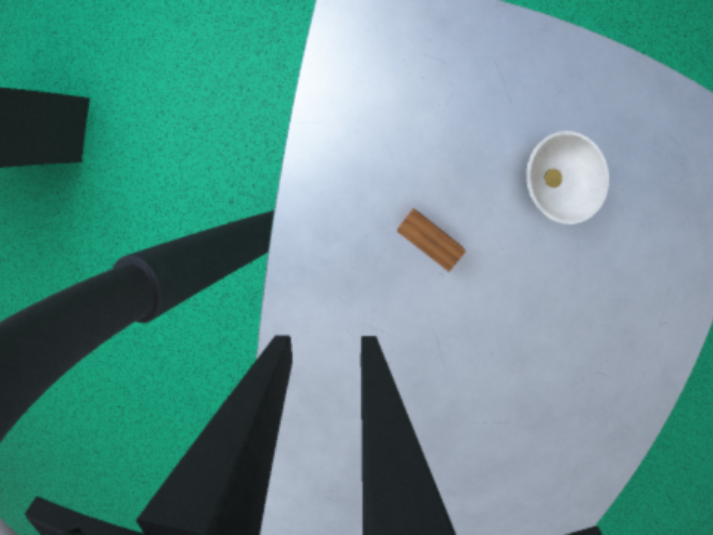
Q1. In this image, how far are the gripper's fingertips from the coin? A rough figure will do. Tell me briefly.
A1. Around 314 millimeters to the coin.

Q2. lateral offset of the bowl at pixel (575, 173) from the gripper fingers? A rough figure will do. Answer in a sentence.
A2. I'd say 232 millimeters to the right.

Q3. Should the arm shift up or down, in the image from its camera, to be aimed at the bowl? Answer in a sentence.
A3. I'd say up.

